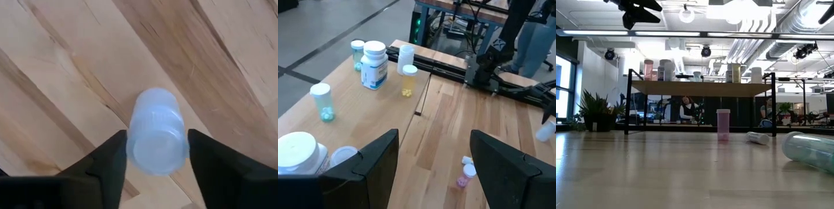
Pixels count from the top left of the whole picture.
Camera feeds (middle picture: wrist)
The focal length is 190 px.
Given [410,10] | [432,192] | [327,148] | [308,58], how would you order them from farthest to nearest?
[410,10], [308,58], [432,192], [327,148]

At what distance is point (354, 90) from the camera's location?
372mm

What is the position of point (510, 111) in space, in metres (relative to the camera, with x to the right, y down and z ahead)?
(0.313, 0.022, 0.623)

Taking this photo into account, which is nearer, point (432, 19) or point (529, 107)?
point (529, 107)

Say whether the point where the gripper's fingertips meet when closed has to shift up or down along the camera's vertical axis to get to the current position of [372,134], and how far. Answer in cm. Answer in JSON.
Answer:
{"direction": "down", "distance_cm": 2.9}

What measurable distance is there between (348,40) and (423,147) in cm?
234.9

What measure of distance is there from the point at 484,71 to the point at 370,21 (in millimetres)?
2742

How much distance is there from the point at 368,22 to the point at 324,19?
0.629 meters

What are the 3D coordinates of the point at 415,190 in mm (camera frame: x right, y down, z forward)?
(-3, 182, 393)

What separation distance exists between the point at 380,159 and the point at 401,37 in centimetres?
277.3

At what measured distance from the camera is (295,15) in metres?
2.737

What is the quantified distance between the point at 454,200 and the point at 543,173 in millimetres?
378

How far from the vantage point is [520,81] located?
0.752m

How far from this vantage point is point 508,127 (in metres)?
0.567

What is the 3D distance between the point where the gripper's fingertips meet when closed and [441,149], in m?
0.381

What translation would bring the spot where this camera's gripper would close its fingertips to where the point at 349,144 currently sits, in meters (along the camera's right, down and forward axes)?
(-0.115, 0.040, 0.175)

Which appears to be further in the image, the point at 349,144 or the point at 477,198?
the point at 477,198

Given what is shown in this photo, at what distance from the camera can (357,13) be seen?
3107mm

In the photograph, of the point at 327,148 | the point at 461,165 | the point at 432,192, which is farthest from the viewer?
the point at 461,165

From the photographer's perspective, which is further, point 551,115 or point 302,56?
point 302,56

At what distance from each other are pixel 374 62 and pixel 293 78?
1.817 metres

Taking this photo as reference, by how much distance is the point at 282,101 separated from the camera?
156.6 centimetres

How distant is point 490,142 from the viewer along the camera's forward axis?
8.5 centimetres

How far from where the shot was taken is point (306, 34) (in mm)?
2396

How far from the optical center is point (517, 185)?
63 mm

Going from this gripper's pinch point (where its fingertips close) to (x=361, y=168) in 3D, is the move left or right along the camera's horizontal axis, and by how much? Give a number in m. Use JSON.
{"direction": "left", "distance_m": 0.031}

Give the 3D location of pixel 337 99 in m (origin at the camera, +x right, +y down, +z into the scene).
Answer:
(-0.146, -0.010, 0.349)
